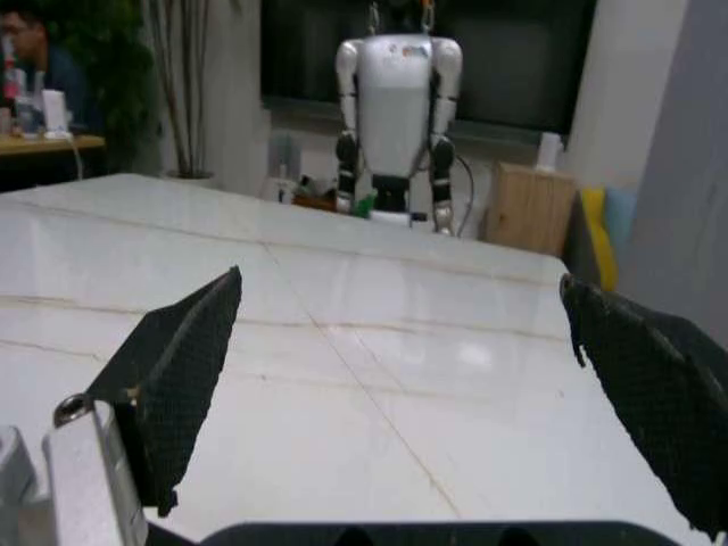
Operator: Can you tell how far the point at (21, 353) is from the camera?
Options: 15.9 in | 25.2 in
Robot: 15.9 in
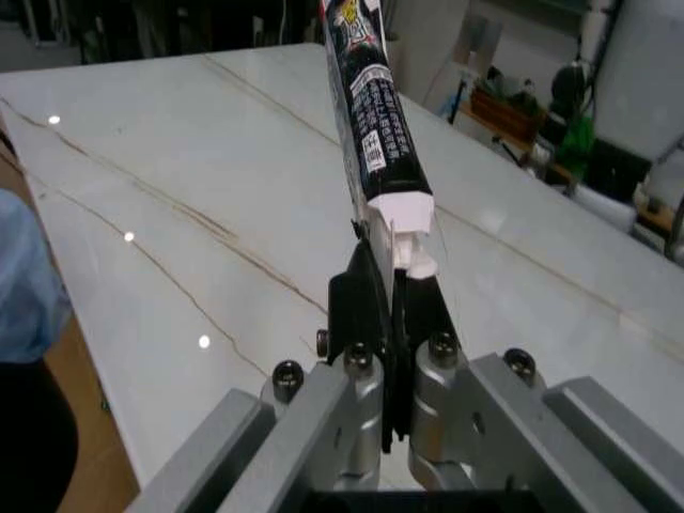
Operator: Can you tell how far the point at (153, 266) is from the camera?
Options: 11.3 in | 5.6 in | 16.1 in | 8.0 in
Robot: 16.1 in
